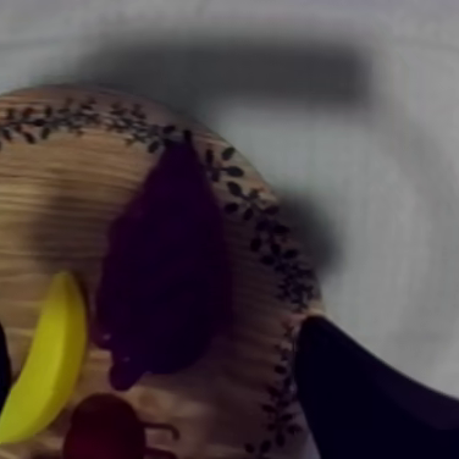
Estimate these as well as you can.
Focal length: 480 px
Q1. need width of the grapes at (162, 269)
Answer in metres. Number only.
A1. 0.060

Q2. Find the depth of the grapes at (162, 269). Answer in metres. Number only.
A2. 0.214

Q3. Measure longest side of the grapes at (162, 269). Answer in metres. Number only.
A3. 0.098

